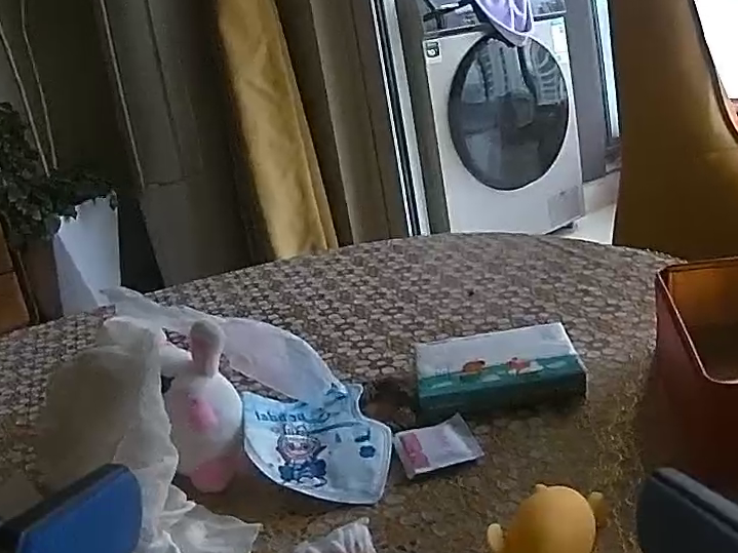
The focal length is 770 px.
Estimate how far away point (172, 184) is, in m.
1.963
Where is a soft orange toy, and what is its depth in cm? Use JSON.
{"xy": [549, 543], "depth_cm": 34.0}
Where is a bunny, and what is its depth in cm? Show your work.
Position in the image: (206, 408)
Edge pixels: (189, 334), (221, 489)
Size in pixels = sqrt((221 - 189)^2 + (489 - 334)^2) = 158 px
Physical size ≈ 10.1 cm
Distance = focal length * physical size / size in pixels = 770 * 10.1 / 158 = 49.2 cm
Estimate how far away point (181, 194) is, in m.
1.967
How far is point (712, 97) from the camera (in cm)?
94.1
